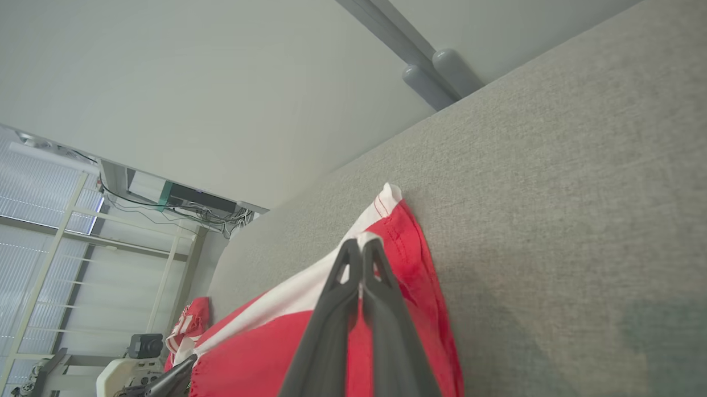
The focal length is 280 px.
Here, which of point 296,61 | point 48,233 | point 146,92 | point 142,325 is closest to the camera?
point 296,61

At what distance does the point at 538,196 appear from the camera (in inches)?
5.49

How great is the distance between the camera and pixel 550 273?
0.394 ft

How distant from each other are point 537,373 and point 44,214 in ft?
9.436

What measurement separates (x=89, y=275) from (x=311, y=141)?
2.361 meters

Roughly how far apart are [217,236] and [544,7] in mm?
2383

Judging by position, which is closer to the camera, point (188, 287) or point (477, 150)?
point (477, 150)

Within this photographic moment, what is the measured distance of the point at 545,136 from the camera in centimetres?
15.3

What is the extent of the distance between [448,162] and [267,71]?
46.7 centimetres

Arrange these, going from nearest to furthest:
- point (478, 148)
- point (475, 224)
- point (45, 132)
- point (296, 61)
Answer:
point (475, 224) → point (478, 148) → point (296, 61) → point (45, 132)

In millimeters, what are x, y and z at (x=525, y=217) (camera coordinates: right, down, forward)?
(87, 10, 139)

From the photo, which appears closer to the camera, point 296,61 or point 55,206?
point 296,61

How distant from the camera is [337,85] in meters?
0.562

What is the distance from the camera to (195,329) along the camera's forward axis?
46.5cm

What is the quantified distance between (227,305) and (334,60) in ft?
1.502

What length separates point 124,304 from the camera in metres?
2.101

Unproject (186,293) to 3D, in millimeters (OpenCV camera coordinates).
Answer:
(-1432, 812, 2342)

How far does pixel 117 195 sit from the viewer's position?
1485 millimetres

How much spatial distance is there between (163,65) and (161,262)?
2.260 m

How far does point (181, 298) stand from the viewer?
2.301 metres

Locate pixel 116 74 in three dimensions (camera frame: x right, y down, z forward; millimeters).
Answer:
(-510, -268, 611)

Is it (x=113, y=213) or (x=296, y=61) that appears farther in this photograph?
(x=113, y=213)

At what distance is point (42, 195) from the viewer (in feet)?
6.257
